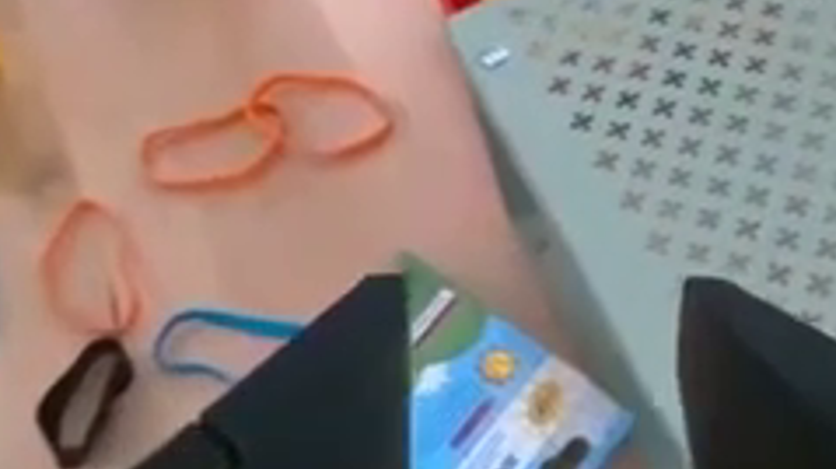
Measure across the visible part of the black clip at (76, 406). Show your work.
Actual size: about 4.9 cm
Edge pixels: (51, 451), (114, 342)
Apparent size = sqrt((114 - 51)^2 + (451 - 342)^2) = 126 px
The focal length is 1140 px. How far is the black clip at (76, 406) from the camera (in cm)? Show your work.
Distance = focal length * actual size / apparent size = 1140 * 4.9 / 126 = 44.3 cm
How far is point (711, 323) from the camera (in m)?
0.097
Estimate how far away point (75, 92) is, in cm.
57.0
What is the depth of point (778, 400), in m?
0.082
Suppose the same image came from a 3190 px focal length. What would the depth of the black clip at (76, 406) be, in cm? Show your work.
Distance = focal length * actual size / apparent size = 3190 * 4.9 / 126 = 124.1 cm
